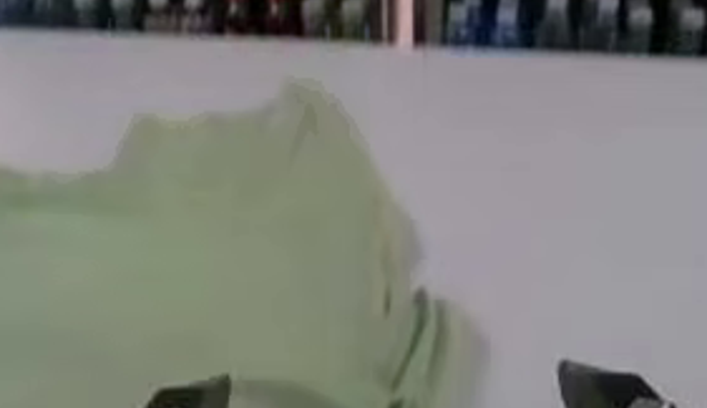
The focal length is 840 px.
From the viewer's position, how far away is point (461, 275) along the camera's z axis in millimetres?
454

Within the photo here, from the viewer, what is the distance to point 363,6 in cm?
143.8

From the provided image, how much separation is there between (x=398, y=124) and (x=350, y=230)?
5.20 inches

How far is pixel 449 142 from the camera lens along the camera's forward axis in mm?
570

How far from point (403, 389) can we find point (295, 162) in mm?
213

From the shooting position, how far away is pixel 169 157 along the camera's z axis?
1.864 ft

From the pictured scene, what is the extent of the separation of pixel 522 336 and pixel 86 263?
9.60 inches

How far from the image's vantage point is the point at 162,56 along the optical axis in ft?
2.338

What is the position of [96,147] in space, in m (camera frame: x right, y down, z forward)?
(-0.178, -0.039, 0.588)

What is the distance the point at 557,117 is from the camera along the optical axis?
0.597 meters

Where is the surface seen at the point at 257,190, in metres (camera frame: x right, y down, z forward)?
(-0.059, -0.009, 0.529)

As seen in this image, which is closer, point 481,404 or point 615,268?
point 481,404

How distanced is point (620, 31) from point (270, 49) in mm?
855

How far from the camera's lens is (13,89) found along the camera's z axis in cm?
67.2

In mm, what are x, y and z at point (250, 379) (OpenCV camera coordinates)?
(-48, 81, 390)

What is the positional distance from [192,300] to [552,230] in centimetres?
20.8

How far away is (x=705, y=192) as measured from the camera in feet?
1.672

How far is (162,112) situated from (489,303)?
312 mm

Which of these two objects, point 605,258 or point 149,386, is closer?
point 149,386

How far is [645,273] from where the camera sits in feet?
1.468
